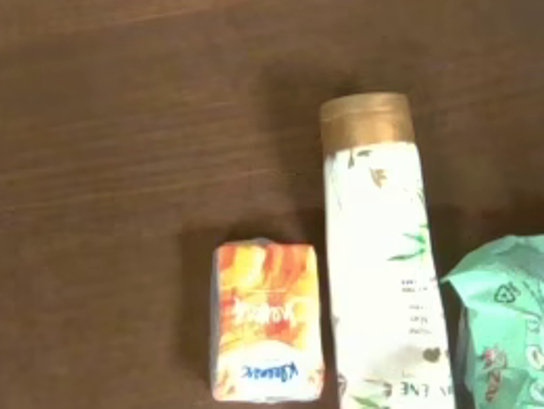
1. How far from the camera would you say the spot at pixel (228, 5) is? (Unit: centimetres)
40.0 centimetres
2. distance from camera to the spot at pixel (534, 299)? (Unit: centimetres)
32.1 centimetres
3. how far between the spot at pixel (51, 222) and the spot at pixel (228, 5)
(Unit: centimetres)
16.3 centimetres
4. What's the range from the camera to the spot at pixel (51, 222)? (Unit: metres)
0.372 metres
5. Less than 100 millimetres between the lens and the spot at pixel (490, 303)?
Nope
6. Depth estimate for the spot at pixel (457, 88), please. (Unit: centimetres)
39.6 centimetres
